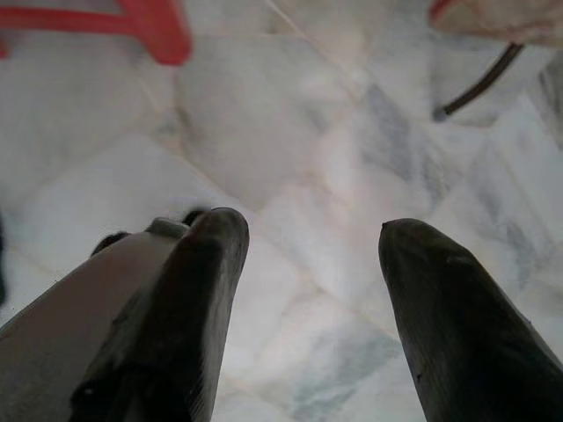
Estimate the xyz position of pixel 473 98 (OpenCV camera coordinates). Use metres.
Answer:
(0.344, -0.194, 0.632)

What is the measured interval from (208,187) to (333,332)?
0.367m

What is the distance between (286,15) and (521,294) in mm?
774

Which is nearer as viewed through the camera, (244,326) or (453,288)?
(453,288)

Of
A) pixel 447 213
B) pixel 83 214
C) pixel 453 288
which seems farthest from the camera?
pixel 447 213

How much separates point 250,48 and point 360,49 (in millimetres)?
204

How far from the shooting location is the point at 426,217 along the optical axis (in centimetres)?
71.4

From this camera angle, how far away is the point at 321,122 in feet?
2.148

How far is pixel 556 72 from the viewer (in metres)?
0.786

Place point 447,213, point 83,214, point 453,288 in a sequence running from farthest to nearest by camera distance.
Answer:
point 447,213, point 83,214, point 453,288

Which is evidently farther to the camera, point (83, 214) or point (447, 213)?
point (447, 213)

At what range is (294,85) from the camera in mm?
639

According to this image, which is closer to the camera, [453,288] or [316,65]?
[453,288]

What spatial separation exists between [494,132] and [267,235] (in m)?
0.527

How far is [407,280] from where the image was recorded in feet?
0.263

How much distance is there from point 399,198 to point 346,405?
0.428 metres

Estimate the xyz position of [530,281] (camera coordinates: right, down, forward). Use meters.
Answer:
(0.562, 0.169, 0.800)

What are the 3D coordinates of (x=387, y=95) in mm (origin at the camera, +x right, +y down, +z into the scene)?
(202, -212, 674)

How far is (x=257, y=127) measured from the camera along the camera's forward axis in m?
0.633

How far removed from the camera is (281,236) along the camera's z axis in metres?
0.658

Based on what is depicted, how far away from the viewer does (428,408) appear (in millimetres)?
70

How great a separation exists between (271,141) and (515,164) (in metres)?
0.540

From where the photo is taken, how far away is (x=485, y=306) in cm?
6.1
